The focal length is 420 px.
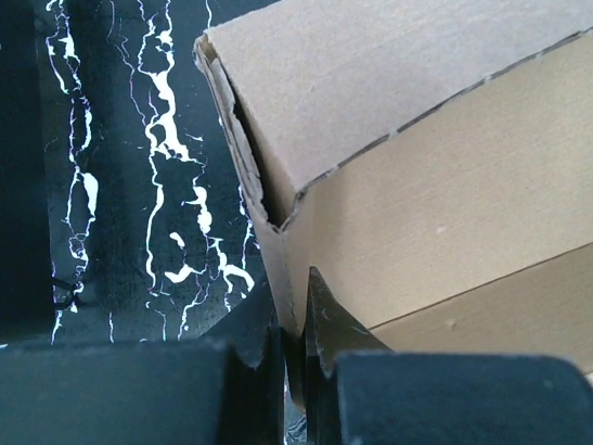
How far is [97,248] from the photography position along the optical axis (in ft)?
0.834

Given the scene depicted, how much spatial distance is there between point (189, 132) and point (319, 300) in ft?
0.615

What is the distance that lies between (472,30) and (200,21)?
0.229 meters

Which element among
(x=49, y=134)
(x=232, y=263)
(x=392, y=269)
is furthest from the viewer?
(x=49, y=134)

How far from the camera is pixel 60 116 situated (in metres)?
0.270

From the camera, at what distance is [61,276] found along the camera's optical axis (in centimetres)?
25.3

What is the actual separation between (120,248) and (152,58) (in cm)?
12.3

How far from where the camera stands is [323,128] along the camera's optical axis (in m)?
0.078

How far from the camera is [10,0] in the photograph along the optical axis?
23.9 cm

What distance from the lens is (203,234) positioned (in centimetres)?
25.0

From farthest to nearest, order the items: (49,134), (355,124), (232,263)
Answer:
(49,134) > (232,263) > (355,124)

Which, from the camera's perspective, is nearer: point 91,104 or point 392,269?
point 392,269

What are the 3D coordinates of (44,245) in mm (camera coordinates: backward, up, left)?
(-230, -13, 136)

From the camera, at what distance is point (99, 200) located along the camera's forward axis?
259mm

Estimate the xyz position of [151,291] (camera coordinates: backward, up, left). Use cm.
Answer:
(-24.7, -4.0, 8.5)

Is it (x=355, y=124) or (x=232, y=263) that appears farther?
(x=232, y=263)

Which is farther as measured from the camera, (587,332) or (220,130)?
(220,130)

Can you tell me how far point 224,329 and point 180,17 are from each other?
24.9cm

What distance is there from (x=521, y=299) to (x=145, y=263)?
0.669ft

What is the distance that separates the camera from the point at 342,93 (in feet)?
0.267

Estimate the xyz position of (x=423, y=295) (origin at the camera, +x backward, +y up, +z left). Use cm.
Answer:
(-20.0, -3.5, -6.0)

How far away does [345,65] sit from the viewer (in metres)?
0.085

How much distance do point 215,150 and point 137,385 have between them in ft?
0.744
